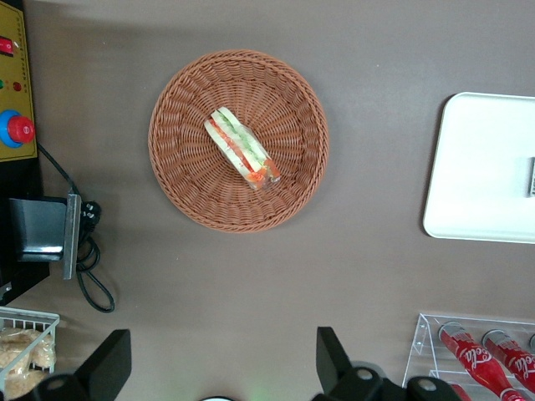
Looking at the sandwich, how wide is it? A rough figure will do.
2 in.
More than 20 in wide: is that true of the basket?
No.
Out of the basket and the sandwich, which is closer in?
The sandwich.
